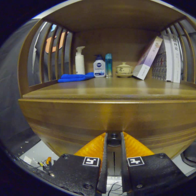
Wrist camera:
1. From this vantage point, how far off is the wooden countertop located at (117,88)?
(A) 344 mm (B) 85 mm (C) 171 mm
C
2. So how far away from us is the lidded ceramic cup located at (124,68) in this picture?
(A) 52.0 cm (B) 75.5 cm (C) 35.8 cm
C
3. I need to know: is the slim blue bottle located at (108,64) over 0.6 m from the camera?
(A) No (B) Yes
A
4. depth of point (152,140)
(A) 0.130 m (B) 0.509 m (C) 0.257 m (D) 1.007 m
A
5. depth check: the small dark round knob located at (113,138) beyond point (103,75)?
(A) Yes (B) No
B
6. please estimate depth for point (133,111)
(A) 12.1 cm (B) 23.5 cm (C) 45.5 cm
A
